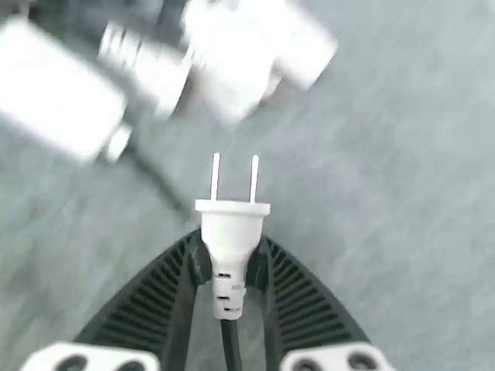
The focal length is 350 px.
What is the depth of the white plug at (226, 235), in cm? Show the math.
Physical size ≈ 2.1 cm
Endpoints: (202, 240), (261, 230)
Size in the image = √((261 - 202)² + (240 - 230)²) = 60 px
Depth = focal length · physical size / size in the image = 350 · 2.1 / 60 = 12.2 cm
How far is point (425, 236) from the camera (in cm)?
24.8
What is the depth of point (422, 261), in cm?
24.1
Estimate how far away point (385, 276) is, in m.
0.22
